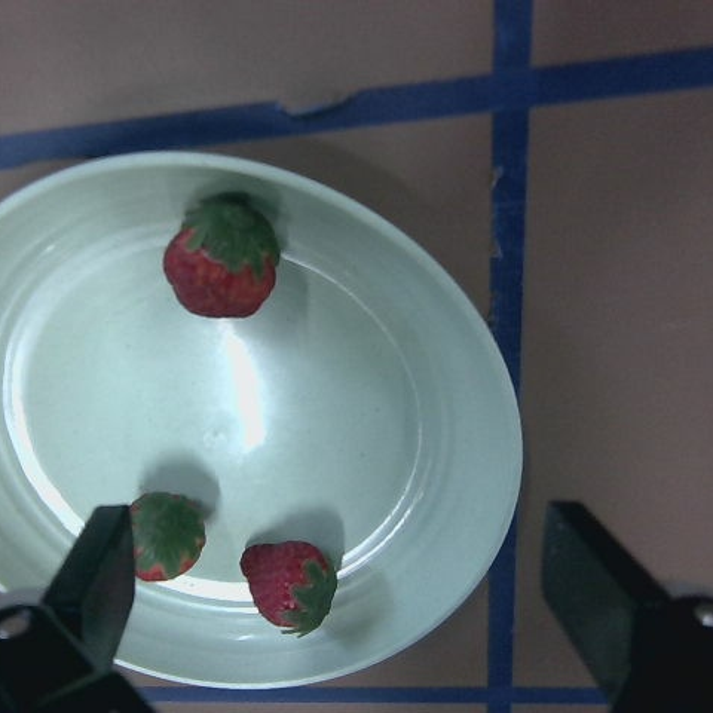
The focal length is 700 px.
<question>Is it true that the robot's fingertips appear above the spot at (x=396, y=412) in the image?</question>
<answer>No</answer>
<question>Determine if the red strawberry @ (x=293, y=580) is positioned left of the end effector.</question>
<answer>Yes</answer>
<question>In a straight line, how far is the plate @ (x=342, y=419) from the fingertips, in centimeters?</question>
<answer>Around 7.4 cm</answer>
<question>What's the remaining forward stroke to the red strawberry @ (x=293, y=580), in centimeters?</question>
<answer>Around 7.4 cm</answer>
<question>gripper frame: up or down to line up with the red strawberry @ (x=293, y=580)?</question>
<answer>Down</answer>
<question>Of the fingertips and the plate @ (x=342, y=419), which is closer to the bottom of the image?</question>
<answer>The fingertips</answer>
